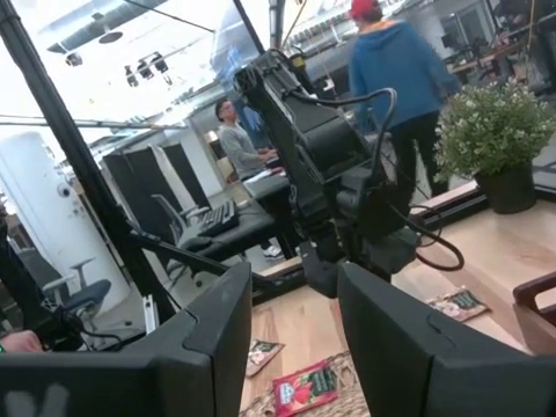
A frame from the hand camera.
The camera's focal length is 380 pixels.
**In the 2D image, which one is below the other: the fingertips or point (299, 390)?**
Point (299, 390).

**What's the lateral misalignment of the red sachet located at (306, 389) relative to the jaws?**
4.4 cm right.

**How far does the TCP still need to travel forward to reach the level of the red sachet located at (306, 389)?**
About 24.2 cm.

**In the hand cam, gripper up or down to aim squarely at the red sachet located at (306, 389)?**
Down.

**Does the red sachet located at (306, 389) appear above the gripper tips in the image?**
No.

